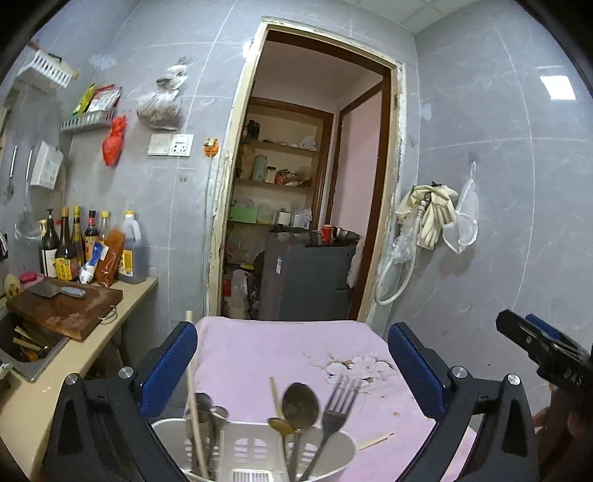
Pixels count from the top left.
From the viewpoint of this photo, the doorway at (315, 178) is 205.4 centimetres away.
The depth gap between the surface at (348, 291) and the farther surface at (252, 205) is 65.4 centimetres.
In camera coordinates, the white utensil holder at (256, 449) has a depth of 17.4 centimetres.
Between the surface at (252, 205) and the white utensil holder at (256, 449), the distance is 203.7 centimetres.
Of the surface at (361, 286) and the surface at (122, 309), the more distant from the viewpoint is the surface at (361, 286).
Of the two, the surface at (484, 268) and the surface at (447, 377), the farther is the surface at (484, 268).
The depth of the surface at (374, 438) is 26.5 centimetres.
